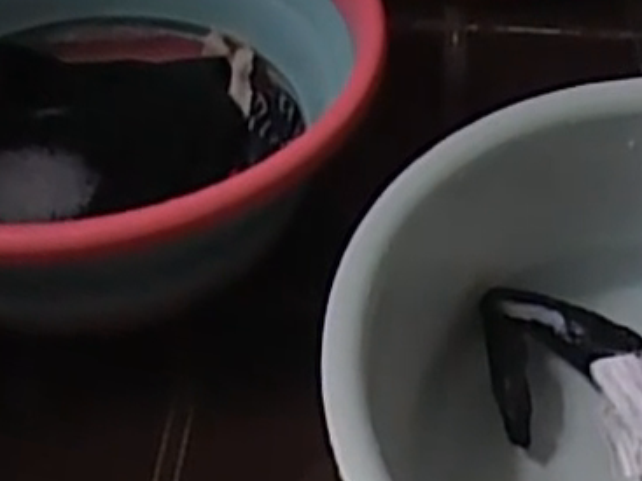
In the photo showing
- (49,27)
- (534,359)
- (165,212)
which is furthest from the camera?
(49,27)

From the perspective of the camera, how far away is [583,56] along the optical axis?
88.4 cm

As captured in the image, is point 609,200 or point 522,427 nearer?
point 522,427

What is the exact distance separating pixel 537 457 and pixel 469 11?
16.88 inches

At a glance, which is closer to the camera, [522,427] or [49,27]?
[522,427]

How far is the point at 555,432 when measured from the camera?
1.919ft

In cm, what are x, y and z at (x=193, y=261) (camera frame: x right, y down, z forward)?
(-7.1, 1.2, 65.1)

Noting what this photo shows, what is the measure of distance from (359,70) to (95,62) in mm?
262

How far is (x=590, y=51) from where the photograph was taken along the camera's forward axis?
882mm

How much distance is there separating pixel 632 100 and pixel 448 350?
0.170 m

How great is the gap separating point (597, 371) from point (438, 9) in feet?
1.312

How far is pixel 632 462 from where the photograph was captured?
0.546 m

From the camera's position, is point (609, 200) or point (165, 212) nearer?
point (165, 212)

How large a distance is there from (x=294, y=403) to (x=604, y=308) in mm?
202

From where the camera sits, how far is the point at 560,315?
2.011 feet

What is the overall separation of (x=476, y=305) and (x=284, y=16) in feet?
0.893

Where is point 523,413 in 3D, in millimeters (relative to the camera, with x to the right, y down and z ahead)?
(104, 89, 570)

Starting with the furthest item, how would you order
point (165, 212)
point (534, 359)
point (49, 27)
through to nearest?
point (49, 27) → point (534, 359) → point (165, 212)

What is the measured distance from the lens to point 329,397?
1.517 ft

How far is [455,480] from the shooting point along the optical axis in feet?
1.811

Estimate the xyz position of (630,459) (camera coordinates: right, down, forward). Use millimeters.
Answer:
(154, 109, 549)

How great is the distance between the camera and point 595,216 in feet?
2.083

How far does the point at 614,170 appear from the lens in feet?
2.031
